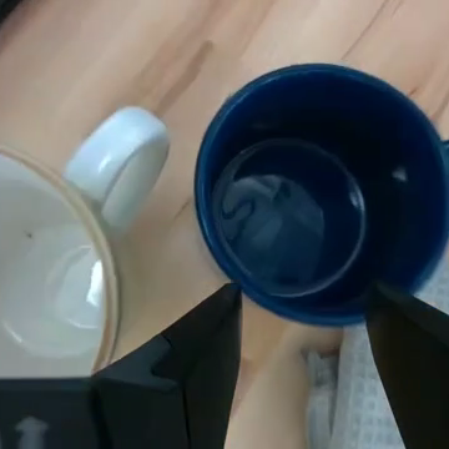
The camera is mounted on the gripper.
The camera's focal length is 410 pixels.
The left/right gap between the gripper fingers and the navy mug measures 21 millimetres right.
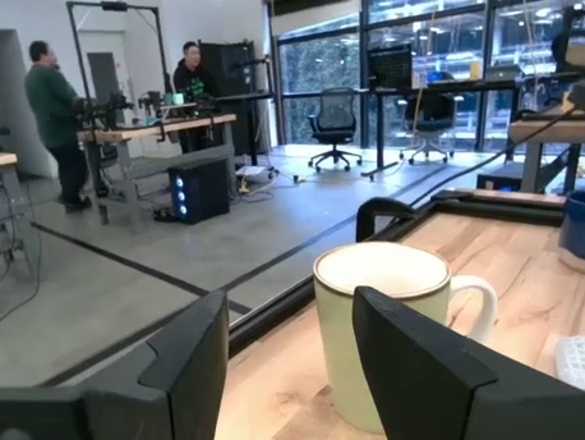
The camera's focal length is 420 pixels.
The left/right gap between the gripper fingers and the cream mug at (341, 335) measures 52 millimetres right.
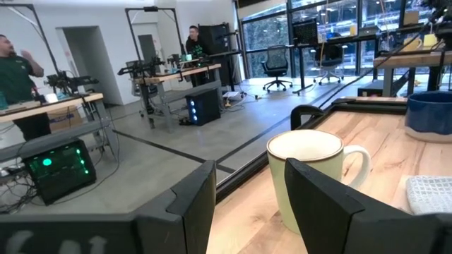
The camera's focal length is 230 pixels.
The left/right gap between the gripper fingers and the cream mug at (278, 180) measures 54 millimetres right.
